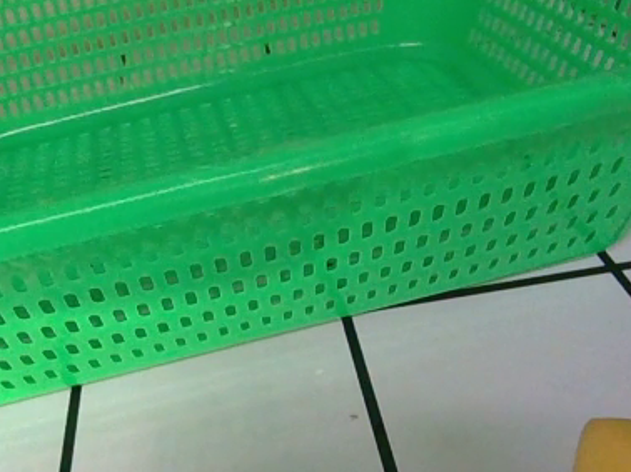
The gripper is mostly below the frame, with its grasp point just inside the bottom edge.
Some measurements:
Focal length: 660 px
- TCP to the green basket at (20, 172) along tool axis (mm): 255
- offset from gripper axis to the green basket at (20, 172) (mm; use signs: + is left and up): (114, -63)
